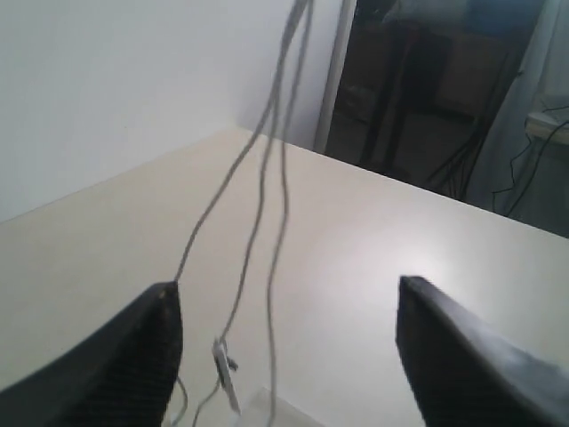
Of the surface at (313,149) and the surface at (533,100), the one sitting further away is the surface at (533,100).
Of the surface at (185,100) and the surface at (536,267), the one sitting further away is the surface at (185,100).
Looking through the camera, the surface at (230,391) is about forty centimetres away.
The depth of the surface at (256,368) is forty-two centimetres.
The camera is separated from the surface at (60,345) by forty-two centimetres.
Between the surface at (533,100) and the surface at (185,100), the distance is one hundred forty-five centimetres.
